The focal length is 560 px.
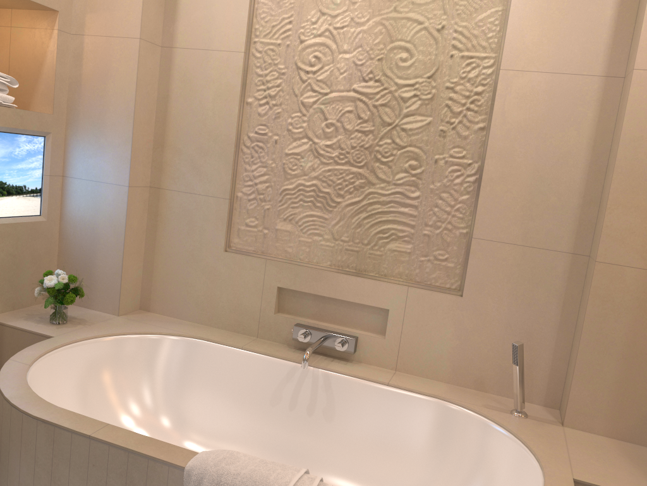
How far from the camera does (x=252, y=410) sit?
90.6 inches

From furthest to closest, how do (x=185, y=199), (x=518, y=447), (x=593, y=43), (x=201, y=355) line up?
(x=185, y=199) → (x=201, y=355) → (x=593, y=43) → (x=518, y=447)

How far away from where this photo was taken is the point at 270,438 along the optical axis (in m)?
2.24

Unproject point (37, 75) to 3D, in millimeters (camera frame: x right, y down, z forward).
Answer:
(-1284, -750, 2515)

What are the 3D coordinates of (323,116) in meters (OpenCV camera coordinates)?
(0.00, -0.53, 2.36)

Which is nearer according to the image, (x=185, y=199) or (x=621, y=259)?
(x=621, y=259)

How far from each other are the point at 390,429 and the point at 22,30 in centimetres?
235

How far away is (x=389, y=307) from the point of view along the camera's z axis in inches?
91.3

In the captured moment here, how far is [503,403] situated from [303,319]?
890 millimetres

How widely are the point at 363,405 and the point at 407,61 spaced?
137cm

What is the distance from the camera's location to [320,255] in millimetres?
2423

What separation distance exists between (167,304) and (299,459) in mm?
979

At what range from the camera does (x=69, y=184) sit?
8.55 feet

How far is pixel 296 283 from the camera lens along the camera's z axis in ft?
8.02

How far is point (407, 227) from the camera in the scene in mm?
2294

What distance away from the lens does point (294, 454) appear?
2.20 m

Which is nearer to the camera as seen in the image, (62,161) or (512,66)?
(512,66)

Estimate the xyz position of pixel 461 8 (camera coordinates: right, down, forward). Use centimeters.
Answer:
(53, -90, 214)

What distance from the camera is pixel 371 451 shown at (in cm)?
214

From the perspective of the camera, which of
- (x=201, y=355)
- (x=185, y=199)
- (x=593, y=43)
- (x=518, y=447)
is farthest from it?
(x=185, y=199)

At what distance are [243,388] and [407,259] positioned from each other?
0.87 meters

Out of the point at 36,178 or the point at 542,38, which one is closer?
the point at 542,38

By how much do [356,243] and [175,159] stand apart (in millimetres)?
935
